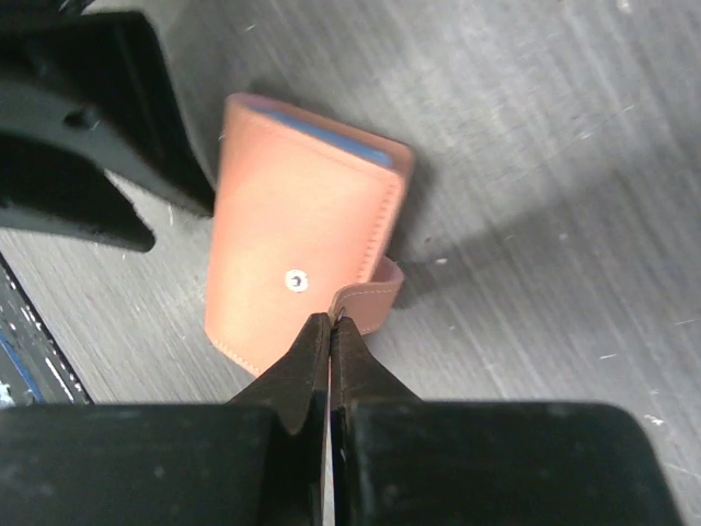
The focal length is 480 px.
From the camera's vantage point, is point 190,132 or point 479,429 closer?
point 479,429

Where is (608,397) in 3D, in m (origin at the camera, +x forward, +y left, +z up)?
(0.163, -0.089, -0.046)

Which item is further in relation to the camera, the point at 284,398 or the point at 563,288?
the point at 563,288

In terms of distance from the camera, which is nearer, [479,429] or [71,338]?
[479,429]

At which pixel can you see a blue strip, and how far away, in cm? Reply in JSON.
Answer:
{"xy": [345, 140], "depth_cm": 16.4}

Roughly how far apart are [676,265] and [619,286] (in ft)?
0.053

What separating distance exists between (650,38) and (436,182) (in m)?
0.071

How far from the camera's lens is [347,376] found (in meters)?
0.093

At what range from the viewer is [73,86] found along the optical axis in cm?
12.7

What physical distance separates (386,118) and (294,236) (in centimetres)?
5.3

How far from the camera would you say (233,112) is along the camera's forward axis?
17.2cm

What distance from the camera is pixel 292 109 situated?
7.02 inches

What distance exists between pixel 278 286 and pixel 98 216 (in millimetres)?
78

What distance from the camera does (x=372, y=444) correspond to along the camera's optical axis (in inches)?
1.29

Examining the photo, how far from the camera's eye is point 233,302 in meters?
0.199

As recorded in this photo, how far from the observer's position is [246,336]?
0.659 feet

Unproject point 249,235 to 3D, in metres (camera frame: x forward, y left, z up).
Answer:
(0.185, 0.040, 0.011)

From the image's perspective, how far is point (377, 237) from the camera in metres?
0.161
